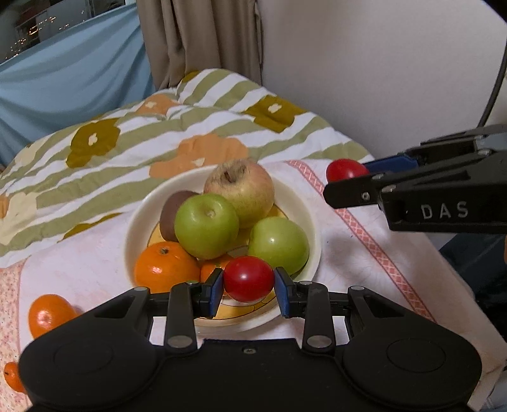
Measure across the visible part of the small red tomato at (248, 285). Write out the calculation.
Real span ≈ 2.9 cm
Opposite edges: (248, 256), (248, 302)
Span in the image = 302 - 256 = 46 px
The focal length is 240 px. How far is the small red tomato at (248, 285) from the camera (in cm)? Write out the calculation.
Depth = focal length · real span / span in the image = 240 · 2.9 / 46 = 15.1 cm
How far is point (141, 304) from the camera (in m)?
0.08
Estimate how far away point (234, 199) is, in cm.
21.6
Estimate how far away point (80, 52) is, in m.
0.78
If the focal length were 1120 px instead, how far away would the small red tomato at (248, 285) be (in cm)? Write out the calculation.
Depth = focal length · real span / span in the image = 1120 · 2.9 / 46 = 70.6 cm
